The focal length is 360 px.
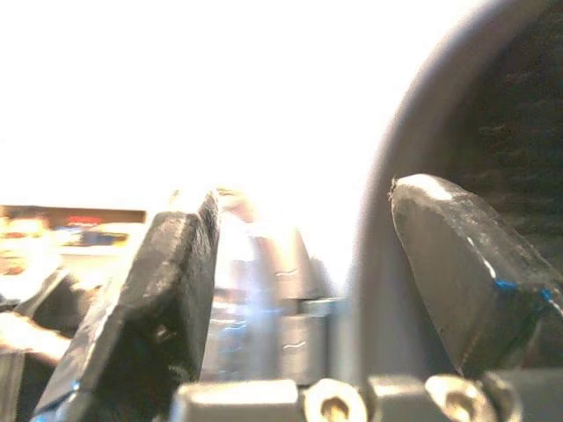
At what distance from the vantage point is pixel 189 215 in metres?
0.07

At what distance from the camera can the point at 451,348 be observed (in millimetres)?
76

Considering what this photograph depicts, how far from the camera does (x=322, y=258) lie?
1.116ft

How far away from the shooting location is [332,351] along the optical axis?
312 millimetres

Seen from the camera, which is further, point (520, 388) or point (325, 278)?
point (325, 278)

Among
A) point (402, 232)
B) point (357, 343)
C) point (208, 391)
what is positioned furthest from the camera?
point (357, 343)

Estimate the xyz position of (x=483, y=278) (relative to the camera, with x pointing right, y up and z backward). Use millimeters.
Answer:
(34, -13, -62)

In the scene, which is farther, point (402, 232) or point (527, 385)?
point (402, 232)

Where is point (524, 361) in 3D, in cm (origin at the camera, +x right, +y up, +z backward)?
(4.1, -2.8, -6.1)

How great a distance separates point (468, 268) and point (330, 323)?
0.27 meters

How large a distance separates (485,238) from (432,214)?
1.4cm

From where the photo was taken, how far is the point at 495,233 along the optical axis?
6.7 centimetres

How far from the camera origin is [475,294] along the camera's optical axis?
64mm

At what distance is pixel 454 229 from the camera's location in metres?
0.07

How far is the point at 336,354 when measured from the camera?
30.6 centimetres

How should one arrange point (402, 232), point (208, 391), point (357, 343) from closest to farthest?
point (208, 391), point (402, 232), point (357, 343)

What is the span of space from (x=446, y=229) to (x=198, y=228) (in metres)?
0.05

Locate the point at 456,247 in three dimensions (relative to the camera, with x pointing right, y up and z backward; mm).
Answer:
(33, -9, -69)

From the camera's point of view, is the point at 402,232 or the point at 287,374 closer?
the point at 402,232

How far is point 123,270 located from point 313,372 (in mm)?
299

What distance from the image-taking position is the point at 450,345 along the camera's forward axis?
0.08 metres
